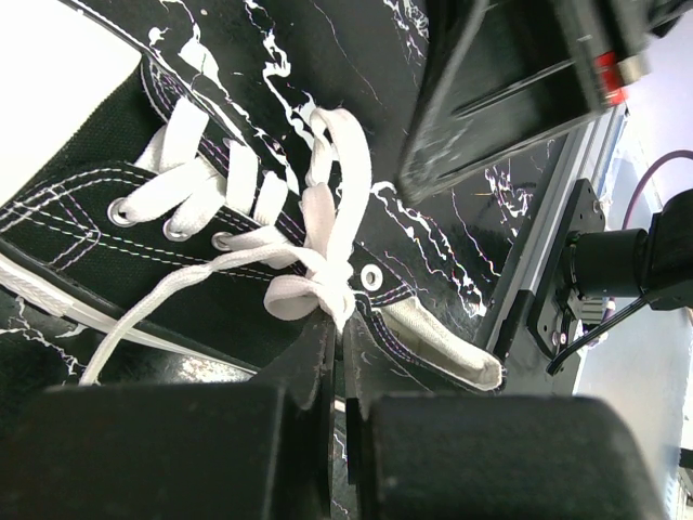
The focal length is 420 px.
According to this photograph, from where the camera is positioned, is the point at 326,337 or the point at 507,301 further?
the point at 507,301

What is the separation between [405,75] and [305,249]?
19.9 cm

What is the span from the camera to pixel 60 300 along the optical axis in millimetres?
133

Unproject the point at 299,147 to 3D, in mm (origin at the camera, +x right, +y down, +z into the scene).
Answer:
(-26, -62, 224)

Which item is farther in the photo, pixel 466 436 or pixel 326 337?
pixel 326 337

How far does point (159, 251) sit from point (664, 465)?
2.426 feet

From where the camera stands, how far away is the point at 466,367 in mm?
197

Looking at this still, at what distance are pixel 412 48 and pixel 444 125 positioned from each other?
0.159 m

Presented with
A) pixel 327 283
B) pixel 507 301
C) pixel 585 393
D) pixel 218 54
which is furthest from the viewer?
pixel 585 393

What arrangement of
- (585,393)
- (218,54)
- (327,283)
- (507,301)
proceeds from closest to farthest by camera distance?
(327,283) < (218,54) < (507,301) < (585,393)

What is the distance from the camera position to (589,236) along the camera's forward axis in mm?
398

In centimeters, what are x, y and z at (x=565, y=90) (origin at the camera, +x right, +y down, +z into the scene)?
(8.5, -6.8, 16.3)

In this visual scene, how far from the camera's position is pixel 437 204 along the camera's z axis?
29.8cm

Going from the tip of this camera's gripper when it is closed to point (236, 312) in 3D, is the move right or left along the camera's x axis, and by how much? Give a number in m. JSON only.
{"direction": "left", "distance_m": 0.041}

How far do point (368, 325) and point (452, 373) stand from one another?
0.163 ft

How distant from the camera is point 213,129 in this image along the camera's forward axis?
5.33 inches

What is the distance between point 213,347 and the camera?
6.32 inches

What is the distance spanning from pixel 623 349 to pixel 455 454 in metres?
0.598

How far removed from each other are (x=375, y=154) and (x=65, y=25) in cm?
17.0

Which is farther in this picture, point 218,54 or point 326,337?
point 218,54

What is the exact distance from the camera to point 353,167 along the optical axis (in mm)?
132

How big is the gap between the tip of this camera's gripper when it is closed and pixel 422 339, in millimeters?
59

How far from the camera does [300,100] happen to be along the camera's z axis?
0.226m

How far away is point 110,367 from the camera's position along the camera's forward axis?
0.530 feet

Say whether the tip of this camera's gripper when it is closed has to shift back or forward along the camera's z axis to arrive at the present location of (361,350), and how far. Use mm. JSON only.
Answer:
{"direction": "back", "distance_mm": 48}

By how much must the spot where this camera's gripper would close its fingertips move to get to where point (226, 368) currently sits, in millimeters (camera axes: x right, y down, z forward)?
(-53, 28, 41)

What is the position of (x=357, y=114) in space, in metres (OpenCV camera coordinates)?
(0.006, -0.090, 0.252)
